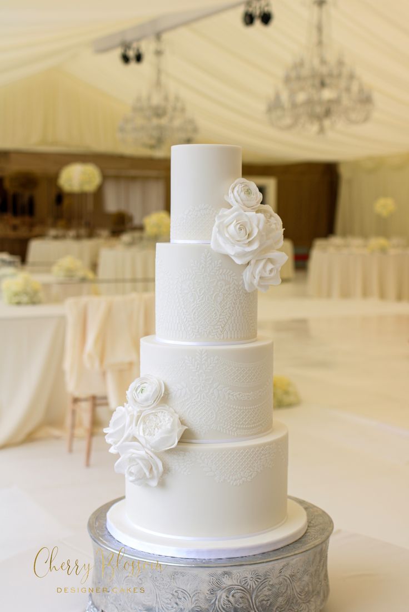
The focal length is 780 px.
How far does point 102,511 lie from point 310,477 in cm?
167

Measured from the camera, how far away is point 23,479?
3.96 m

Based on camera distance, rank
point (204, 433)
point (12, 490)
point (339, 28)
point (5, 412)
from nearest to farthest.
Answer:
point (204, 433), point (12, 490), point (5, 412), point (339, 28)

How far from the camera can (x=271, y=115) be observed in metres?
9.05

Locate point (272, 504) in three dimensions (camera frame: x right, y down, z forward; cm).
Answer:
(20, 59, 233)

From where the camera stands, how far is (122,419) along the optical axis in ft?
7.52

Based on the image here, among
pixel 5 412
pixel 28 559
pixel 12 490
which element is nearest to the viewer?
pixel 28 559

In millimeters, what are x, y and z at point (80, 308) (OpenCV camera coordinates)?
(-704, 16, 4441)

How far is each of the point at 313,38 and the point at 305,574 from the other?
295 inches

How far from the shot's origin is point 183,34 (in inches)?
388

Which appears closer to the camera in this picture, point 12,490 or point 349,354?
point 12,490

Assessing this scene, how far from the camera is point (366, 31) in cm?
820

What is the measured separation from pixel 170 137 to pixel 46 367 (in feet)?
21.8

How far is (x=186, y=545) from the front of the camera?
220 cm

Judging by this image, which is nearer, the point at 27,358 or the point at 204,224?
the point at 204,224

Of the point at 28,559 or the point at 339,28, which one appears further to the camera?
the point at 339,28

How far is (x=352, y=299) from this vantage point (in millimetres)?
11984

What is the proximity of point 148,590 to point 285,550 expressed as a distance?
41 cm

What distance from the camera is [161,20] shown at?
8312mm

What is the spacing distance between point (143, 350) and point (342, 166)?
58.5ft

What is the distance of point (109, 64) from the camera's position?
12.8m

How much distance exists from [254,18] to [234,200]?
5.38 meters

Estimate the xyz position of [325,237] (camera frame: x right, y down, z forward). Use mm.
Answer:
(3116, -1768, 20094)
